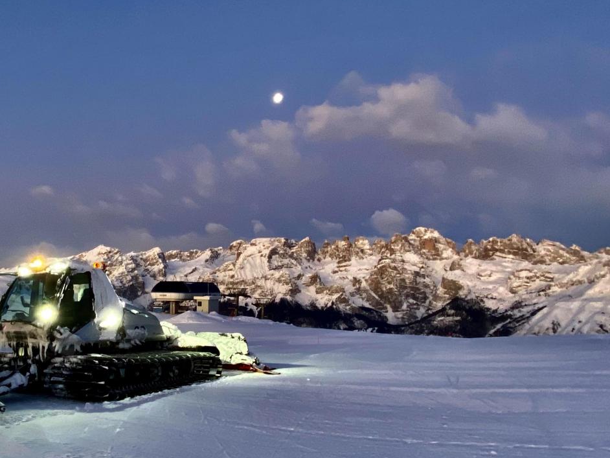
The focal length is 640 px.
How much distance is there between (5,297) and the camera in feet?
35.5

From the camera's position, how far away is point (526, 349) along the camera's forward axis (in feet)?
70.3

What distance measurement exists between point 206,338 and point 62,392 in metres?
6.68

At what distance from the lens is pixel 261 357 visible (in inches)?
827

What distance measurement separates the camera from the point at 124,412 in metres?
8.83

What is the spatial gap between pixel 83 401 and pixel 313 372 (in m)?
6.53

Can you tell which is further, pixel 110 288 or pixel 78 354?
pixel 110 288

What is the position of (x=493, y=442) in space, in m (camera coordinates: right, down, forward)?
(1.95, 2.31, 7.17)

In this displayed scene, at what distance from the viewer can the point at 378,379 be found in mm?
13459

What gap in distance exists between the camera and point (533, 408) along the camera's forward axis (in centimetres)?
952

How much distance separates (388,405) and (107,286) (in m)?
5.50

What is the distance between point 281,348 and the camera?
2423cm

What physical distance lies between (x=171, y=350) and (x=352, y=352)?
32.1 feet

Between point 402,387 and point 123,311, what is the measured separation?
5399mm

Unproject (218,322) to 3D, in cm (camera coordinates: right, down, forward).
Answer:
(-452, 496, 3259)

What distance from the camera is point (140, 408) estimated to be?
30.2 ft

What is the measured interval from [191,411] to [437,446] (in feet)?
11.9

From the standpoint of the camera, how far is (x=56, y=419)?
26.4ft

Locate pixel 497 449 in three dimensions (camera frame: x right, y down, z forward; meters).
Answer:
(1.89, 2.27, 6.83)
